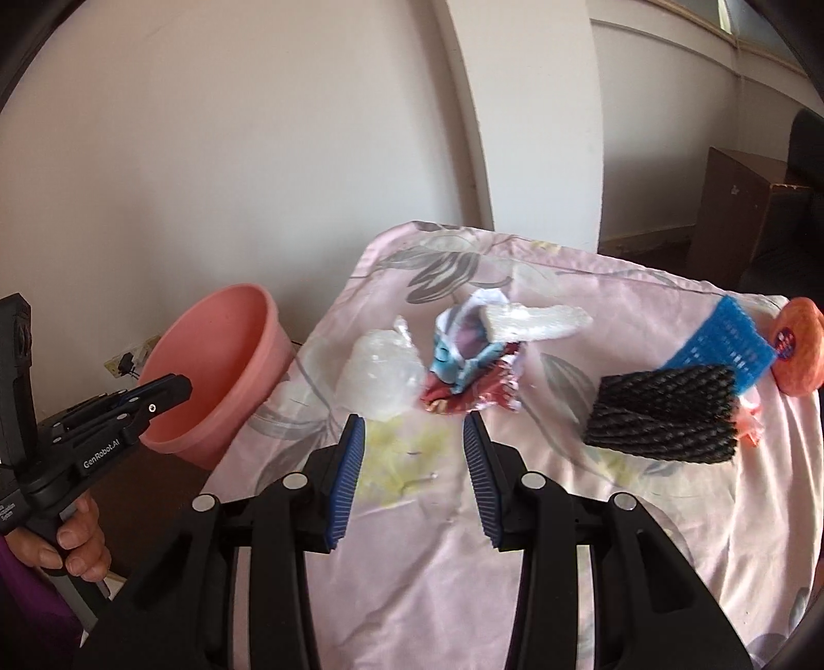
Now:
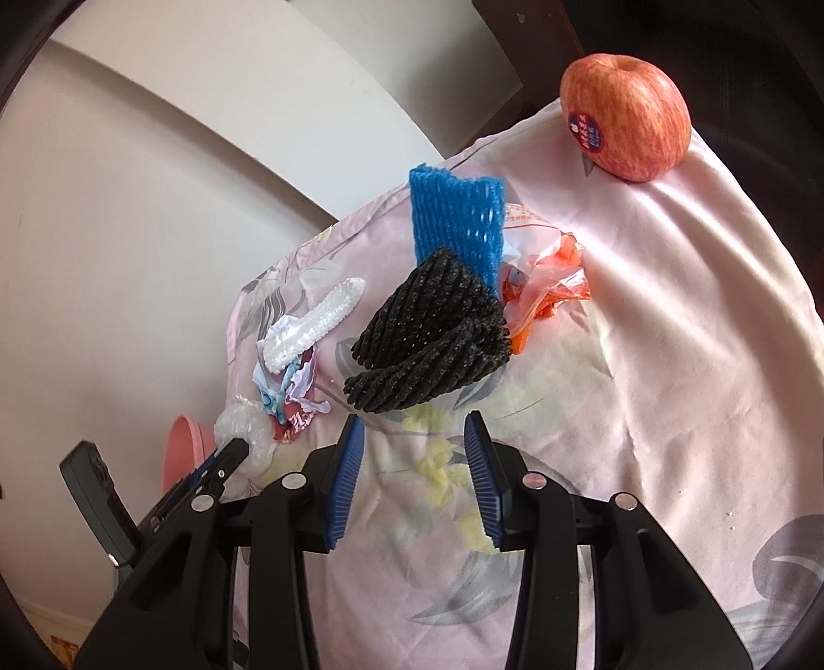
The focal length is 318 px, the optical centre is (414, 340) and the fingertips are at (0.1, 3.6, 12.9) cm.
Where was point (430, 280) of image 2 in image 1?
[719, 381]
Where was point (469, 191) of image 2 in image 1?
[760, 346]
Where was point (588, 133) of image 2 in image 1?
[786, 347]
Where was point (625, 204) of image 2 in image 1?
[774, 402]
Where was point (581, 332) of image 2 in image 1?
[729, 464]
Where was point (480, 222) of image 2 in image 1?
[752, 365]
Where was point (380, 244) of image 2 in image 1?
[609, 299]
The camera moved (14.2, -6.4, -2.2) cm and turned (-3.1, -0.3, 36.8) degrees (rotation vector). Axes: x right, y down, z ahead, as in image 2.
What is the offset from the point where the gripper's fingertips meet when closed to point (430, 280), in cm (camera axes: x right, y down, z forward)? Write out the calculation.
In image 1: (719, 381)
Lens distortion: too large to triangulate
Depth by eye ≈ 13.2 cm
Right of the camera = (x − centre x) × depth ÷ focal length = (430 − 414) × 13.2 ÷ 318 = 0.7 cm
Down from the camera = (y − centre y) × depth ÷ focal length = (280 − 340) × 13.2 ÷ 318 = -2.5 cm
From the fingertips = (right, down, depth) − fingertips = (0.7, -2.5, 13.2) − (0.1, 3.6, 12.9) = (0.6, -6.1, 0.3) cm
Between the fingers? no
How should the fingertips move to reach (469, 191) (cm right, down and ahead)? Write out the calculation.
In image 1: (760, 346)
Lens distortion: too large to triangulate
Depth by eye ≈ 11.6 cm
Right of the camera ≈ 2.2 cm
Down from the camera ≈ -5.9 cm
From the fingertips = (right, down, depth) − fingertips = (2.2, -5.9, 11.6) − (0.1, 3.6, 12.9) = (2.1, -9.5, -1.3) cm
Between the fingers? no
